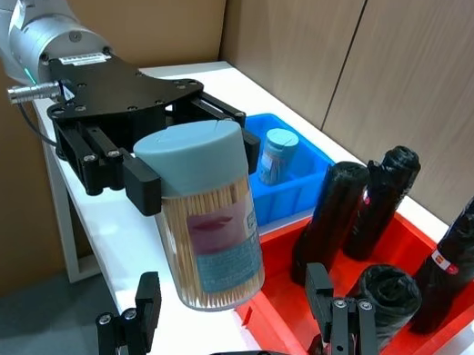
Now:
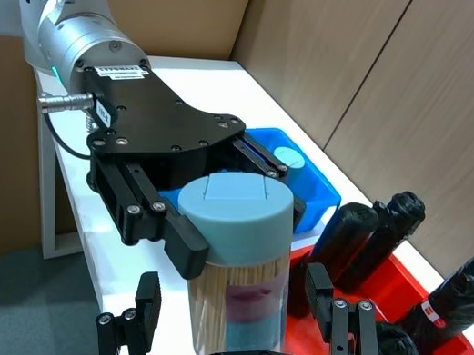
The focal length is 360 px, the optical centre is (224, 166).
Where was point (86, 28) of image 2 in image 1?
[48, 26]
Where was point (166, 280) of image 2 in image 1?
hidden
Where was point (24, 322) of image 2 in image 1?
[59, 346]
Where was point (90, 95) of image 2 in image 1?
[56, 83]
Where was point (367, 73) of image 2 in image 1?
[349, 45]
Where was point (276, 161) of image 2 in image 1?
[232, 110]
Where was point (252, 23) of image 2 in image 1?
[233, 20]
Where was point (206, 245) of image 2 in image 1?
[156, 177]
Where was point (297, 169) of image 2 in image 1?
[292, 147]
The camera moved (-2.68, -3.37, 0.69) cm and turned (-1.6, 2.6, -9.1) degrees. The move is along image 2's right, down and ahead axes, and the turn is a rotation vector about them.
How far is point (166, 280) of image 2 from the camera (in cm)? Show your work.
Same point in image 1: hidden, so can't triangulate
Depth by eye ≈ 41.7 cm
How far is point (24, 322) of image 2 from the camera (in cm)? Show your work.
Same point in image 1: (59, 346)
Lens distortion: small
Without the rotation = (59, 346) rotated by (1.6, -2.6, 9.1) degrees = (15, 308)
Disparity in y = 308 - 322 = -14 px
Pixels from centre = 308 - 166 = 142 px
Depth = (focal length · move down - pixels from centre · move ahead) / disparity = (360 · (-3.37) - 142 · 0.69) / (-14) = (-1213.2 - 97.98) / (-14) = -1311.18 / (-14) = 93.7 cm
